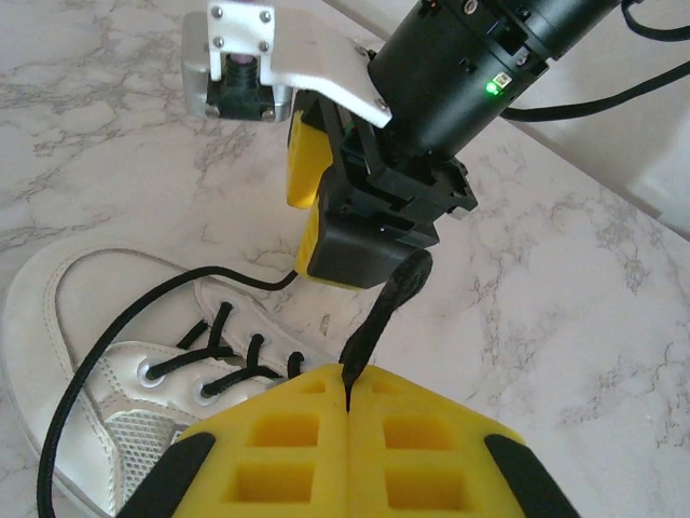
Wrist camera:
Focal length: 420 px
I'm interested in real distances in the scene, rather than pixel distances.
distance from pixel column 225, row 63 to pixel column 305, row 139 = 9 centimetres
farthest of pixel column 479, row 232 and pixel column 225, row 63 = pixel column 479, row 232
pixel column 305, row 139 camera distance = 23 centimetres
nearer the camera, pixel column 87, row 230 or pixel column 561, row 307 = pixel column 87, row 230
